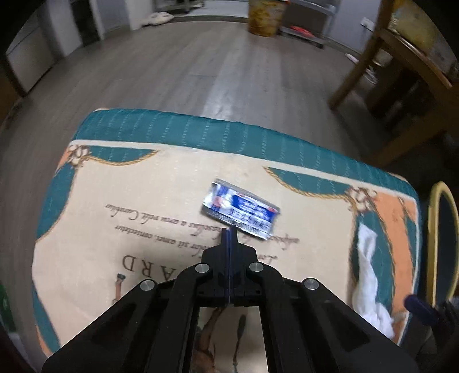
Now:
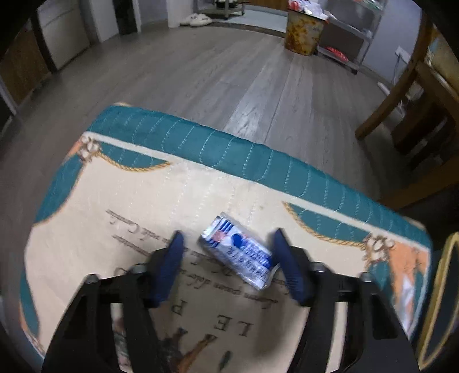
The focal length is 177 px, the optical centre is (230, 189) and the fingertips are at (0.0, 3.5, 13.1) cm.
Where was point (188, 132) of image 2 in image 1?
[169, 122]
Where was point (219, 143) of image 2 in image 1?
[198, 125]
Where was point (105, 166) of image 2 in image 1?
[97, 166]
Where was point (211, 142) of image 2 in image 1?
[191, 126]
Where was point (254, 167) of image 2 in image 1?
[233, 141]
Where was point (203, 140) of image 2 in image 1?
[184, 126]
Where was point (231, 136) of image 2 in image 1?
[208, 119]
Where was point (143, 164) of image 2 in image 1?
[133, 157]
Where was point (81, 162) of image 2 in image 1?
[73, 169]
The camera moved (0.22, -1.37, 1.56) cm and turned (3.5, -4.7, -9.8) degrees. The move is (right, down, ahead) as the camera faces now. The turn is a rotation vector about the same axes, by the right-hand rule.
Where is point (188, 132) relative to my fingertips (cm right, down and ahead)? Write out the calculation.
Same point in image 1: (169, 122)
Lens distortion: small
With the camera's turn undone = (169, 122) rotated by (-3.5, 4.7, 9.8) degrees = (197, 128)
Parallax in x = 197 - 188 = 9 px, too small to triangulate
Depth ~ 15.0 cm
Right of the camera ~ -3.8 cm
Down from the camera ~ -5.1 cm
Offset = (right, down, depth) - fingertips = (-3.8, -5.1, 15.0) - (0.0, 3.5, 13.1) = (-3.8, -8.6, 1.9) cm
Between the fingers? no
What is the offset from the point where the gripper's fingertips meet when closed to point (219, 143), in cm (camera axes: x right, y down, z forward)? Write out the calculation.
Same point in image 1: (198, 125)
Lens distortion: small
With the camera's turn undone = (198, 125) rotated by (-3.5, 4.7, 9.8) degrees = (223, 134)
Parallax in y = 134 - 143 = -9 px, too small to triangulate
Depth ~ 14.7 cm
Right of the camera ~ -0.9 cm
Down from the camera ~ -4.0 cm
Offset = (right, down, depth) - fingertips = (-0.9, -4.0, 14.7) - (0.0, 3.5, 13.1) = (-0.9, -7.5, 1.6) cm
Between the fingers? no
